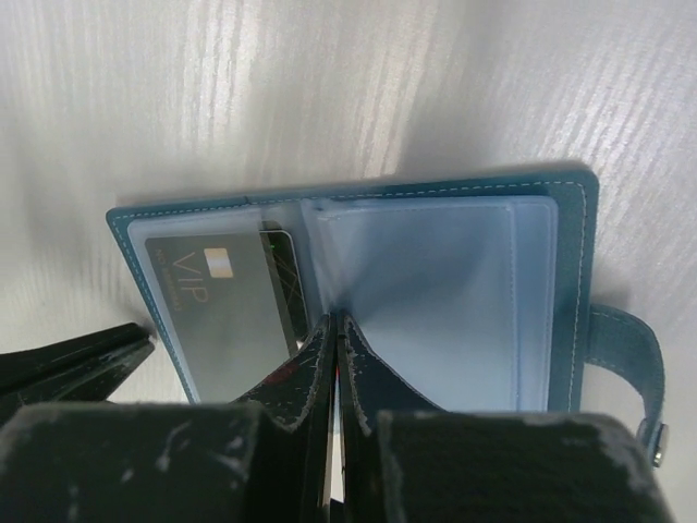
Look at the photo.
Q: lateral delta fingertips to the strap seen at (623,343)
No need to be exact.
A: right 3 inches
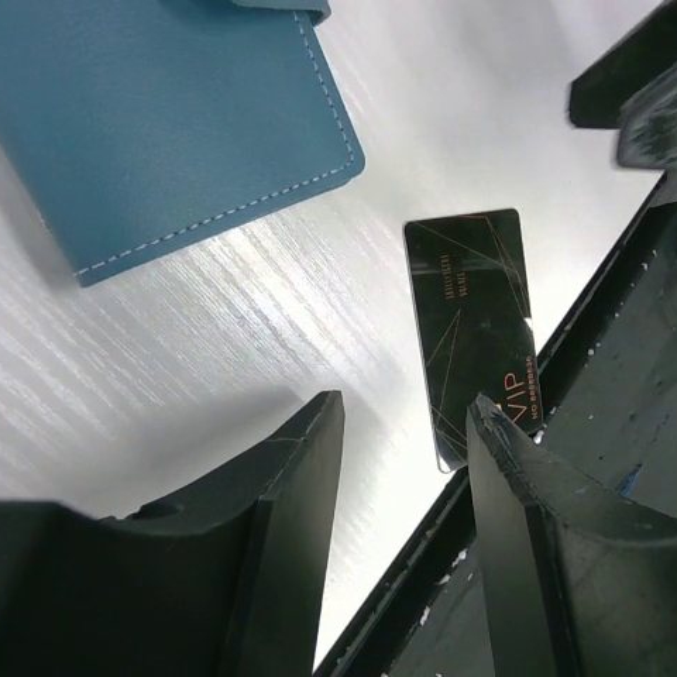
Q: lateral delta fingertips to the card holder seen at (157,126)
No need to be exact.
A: left 2 inches
